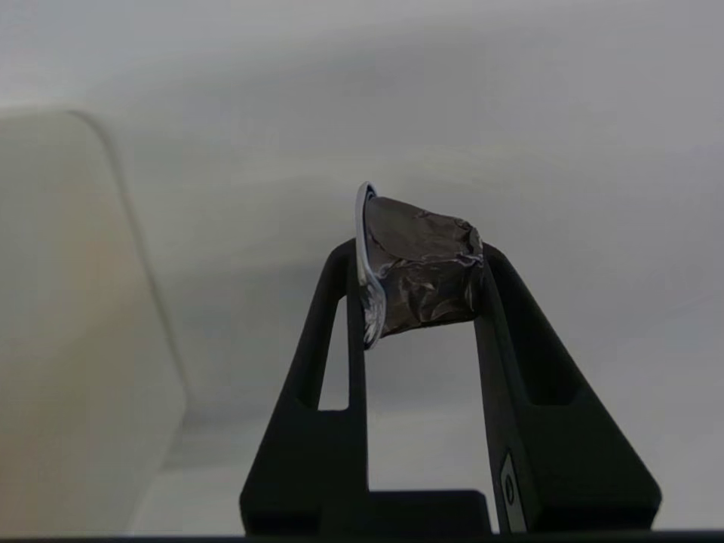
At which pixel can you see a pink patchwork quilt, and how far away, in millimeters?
Pink patchwork quilt not visible
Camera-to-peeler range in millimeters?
Can't see any peeler
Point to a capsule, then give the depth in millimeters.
(420, 275), 101 millimeters
